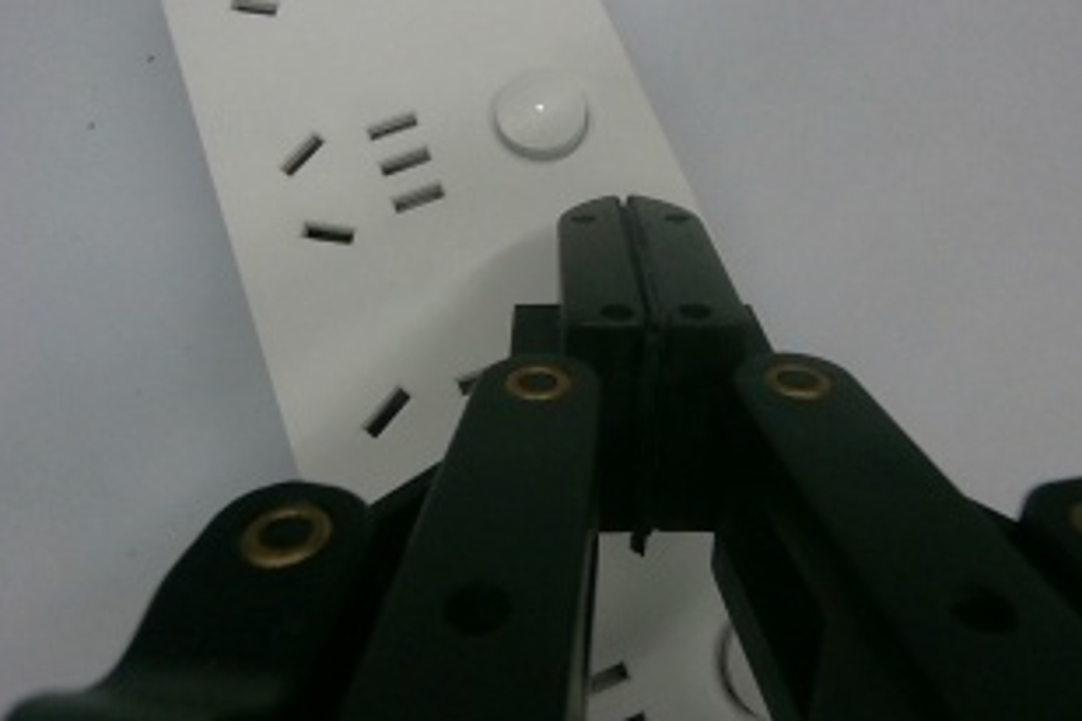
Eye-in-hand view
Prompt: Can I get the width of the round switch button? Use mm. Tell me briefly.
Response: Something like 15 mm.

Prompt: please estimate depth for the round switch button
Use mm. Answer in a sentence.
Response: The depth is 117 mm.

